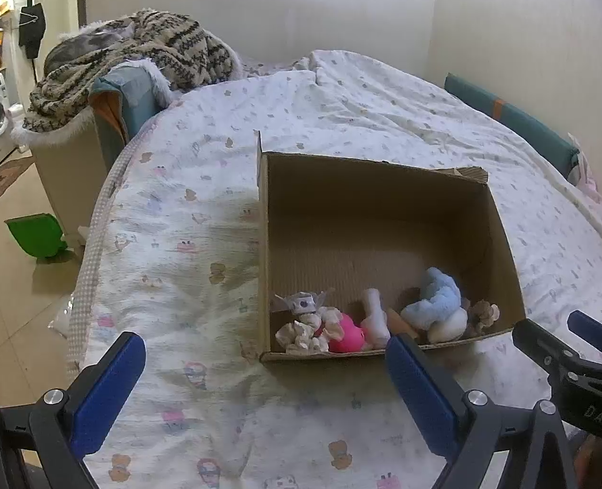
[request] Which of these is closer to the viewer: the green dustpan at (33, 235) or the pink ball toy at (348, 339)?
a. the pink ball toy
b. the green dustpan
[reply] a
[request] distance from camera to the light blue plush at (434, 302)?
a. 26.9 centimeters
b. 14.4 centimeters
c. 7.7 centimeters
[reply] a
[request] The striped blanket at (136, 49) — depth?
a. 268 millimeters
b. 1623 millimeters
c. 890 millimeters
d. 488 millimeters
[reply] d
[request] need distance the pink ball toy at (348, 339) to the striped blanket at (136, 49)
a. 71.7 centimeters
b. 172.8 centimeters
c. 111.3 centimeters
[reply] a
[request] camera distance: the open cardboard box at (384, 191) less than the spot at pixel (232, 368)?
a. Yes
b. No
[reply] b
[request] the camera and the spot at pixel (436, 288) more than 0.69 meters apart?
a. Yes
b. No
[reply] b
